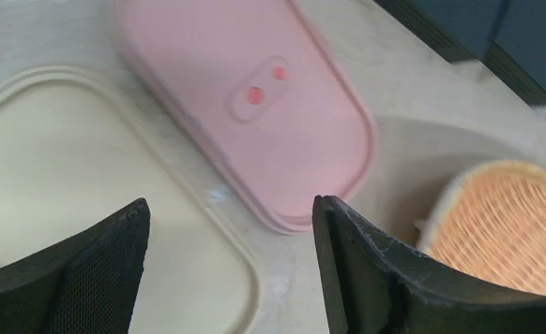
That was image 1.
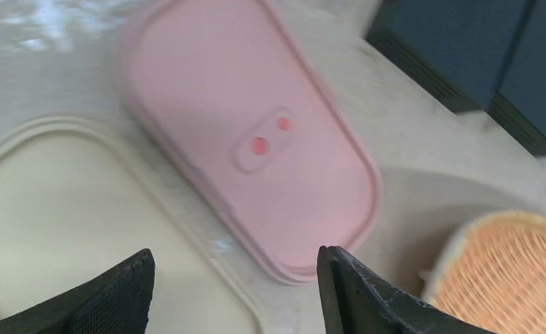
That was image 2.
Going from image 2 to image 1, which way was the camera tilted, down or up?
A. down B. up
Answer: A
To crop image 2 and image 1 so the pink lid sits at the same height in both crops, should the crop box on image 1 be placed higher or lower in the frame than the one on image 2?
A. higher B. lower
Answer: A
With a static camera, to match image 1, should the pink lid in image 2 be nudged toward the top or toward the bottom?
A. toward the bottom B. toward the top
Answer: B
